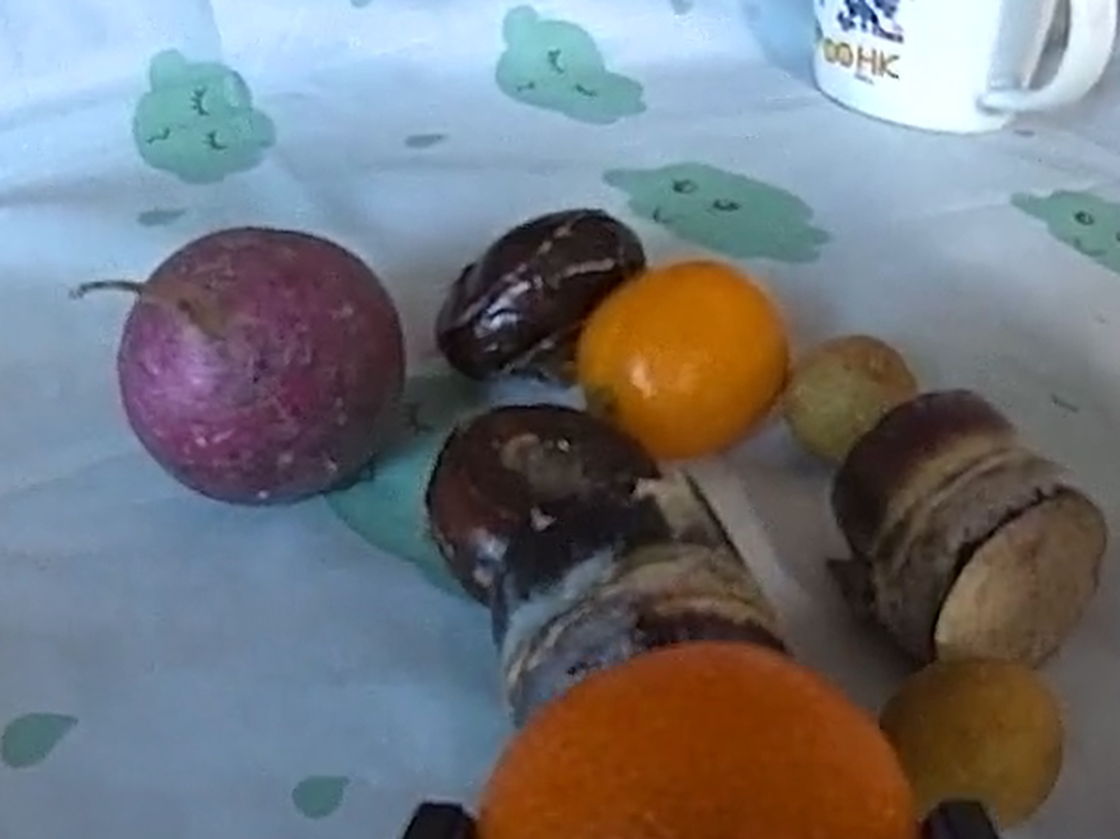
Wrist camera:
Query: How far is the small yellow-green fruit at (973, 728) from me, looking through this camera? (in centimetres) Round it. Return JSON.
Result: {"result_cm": 15}
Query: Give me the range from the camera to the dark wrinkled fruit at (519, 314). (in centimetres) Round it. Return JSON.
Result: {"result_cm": 21}
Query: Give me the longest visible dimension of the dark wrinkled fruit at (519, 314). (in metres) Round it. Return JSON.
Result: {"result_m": 0.04}
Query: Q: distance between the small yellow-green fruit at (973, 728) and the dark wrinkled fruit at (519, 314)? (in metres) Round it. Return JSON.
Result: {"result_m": 0.12}
